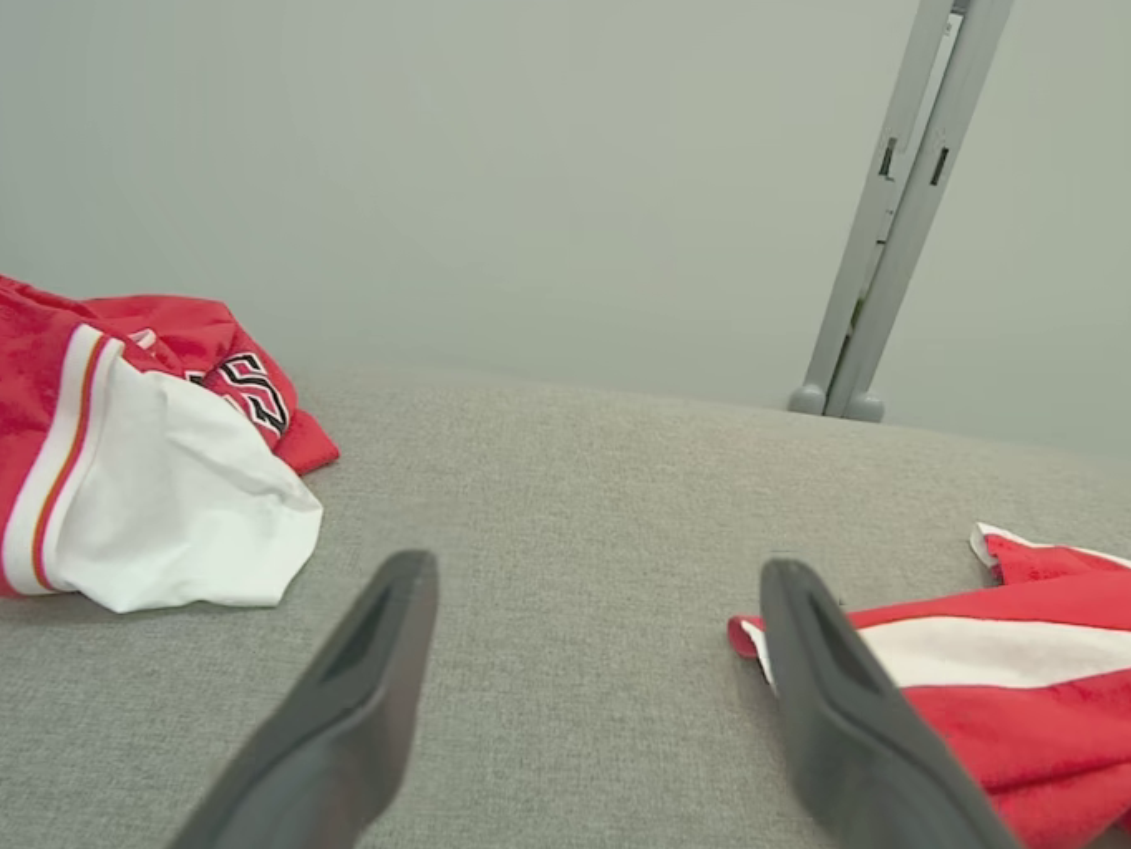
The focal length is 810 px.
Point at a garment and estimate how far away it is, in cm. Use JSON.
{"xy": [68, 451], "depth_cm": 30.2}
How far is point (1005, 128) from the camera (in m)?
0.760
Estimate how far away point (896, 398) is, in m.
0.924
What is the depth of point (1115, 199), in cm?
79.3
